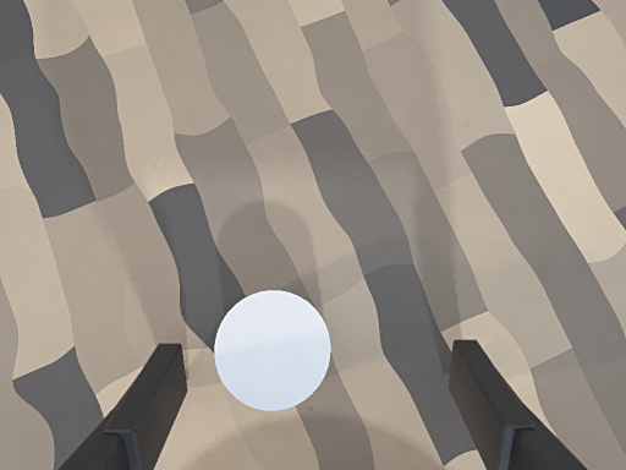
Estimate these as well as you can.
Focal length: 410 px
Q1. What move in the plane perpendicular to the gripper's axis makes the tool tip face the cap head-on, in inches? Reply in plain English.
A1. Needs 0.6 inches left and 0.5 inches up to point at the cap.

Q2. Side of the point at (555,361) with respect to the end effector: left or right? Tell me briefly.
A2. I'd say right.

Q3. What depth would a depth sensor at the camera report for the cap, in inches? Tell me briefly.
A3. Its depth is about 5.1 inches.

